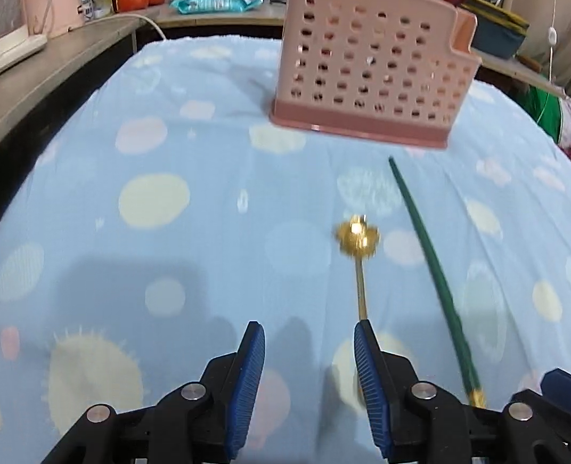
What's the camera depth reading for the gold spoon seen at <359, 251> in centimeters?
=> The estimated depth of the gold spoon seen at <359, 251> from the camera is 19.9 centimetres.
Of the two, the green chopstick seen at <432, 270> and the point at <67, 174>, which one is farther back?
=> Of the green chopstick seen at <432, 270> and the point at <67, 174>, the more distant from the viewpoint is the point at <67, 174>.
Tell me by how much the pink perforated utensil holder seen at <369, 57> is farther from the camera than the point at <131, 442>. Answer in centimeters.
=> Subtracting the depth of the point at <131, 442> from that of the pink perforated utensil holder seen at <369, 57> gives 18.1 centimetres.
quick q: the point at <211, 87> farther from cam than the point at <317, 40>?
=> Yep.
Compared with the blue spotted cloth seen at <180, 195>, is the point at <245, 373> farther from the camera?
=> Nope.
